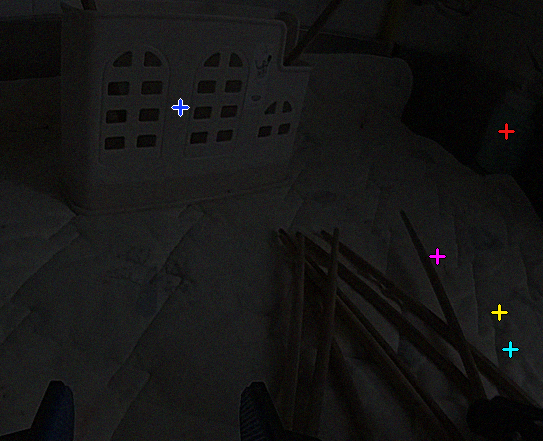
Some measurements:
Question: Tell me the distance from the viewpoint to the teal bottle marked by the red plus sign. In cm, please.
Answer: 61.0 centimeters

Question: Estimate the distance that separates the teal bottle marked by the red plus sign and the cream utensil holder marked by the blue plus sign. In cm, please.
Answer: 49.0 centimeters

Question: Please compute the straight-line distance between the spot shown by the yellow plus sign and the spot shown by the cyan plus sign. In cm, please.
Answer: 3.8 centimeters

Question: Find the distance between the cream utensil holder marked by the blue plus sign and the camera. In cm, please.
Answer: 31.8 centimeters

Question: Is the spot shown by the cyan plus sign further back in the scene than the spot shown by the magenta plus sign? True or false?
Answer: false

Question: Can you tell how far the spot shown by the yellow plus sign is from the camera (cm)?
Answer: 33.5 centimeters

